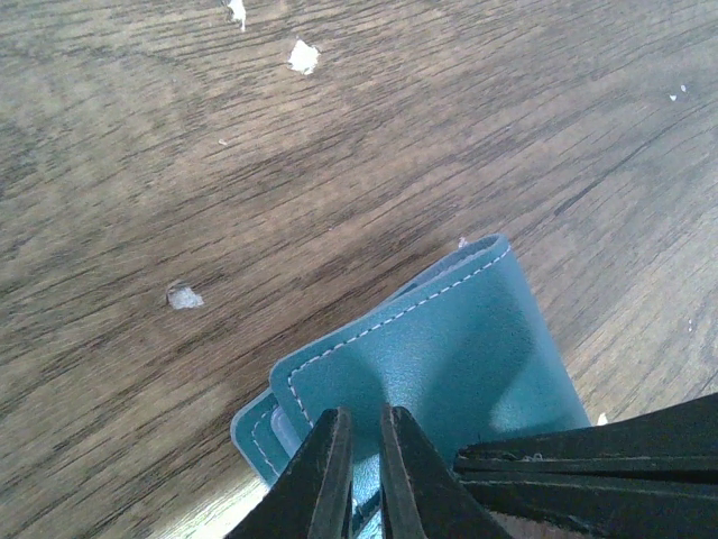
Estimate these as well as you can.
Prompt: So how far away from us is the spot at pixel (509,341) in this picture?
Response: ~0.106 m.

Prompt: So how far away from us is the spot at pixel (45,343) in this picture?
Response: ~0.084 m.

Prompt: So how far away from us is the spot at pixel (183,450) in this picture?
Response: ~0.095 m.

Prompt: So how far away from us is the spot at pixel (374,505) in this picture?
Response: ~0.095 m.

Prompt: So how far away from us is the spot at pixel (16,145) in this picture?
Response: ~0.082 m.

Prompt: So how far away from us is the spot at pixel (466,477) in this picture?
Response: ~0.094 m.

Prompt: i need the depth for the spot at pixel (307,67)
Response: ~0.106 m.

Prompt: Find the real distance, not the image one, between the spot at pixel (183,450) and the spot at pixel (45,343).
Response: ~0.035 m.

